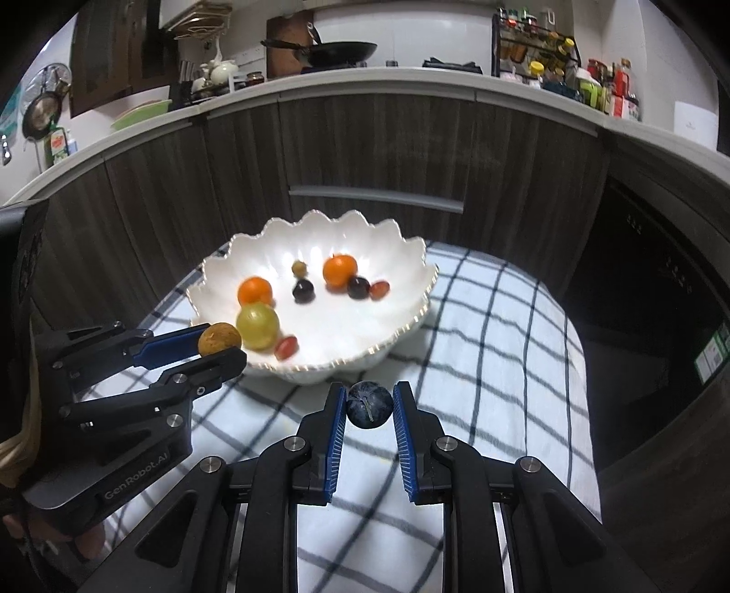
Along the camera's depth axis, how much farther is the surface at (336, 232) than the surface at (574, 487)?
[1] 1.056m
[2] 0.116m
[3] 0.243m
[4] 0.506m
3

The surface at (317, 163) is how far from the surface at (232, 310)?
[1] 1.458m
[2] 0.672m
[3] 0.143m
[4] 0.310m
2

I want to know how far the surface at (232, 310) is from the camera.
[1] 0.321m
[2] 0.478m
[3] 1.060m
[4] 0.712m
1

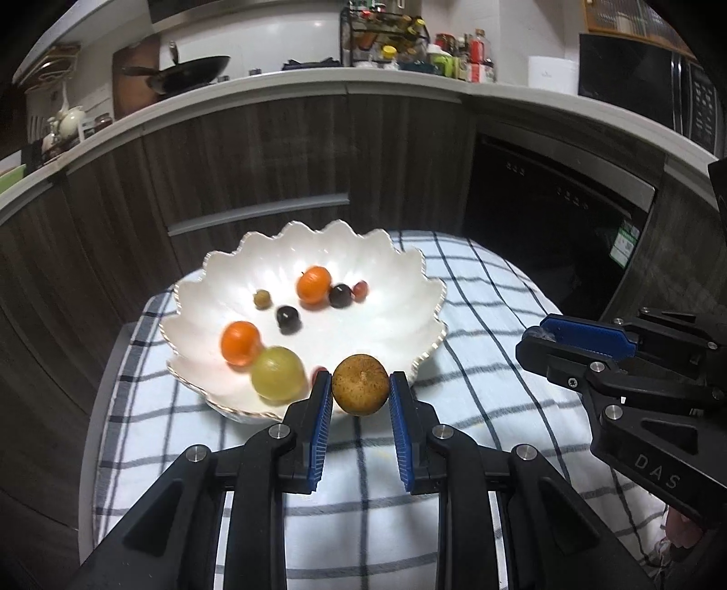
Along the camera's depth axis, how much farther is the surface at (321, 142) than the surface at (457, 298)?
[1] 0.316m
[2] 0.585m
1

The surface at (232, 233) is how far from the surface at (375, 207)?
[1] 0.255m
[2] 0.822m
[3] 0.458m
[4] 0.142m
3

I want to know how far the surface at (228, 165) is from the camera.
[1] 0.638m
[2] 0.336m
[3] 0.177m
1

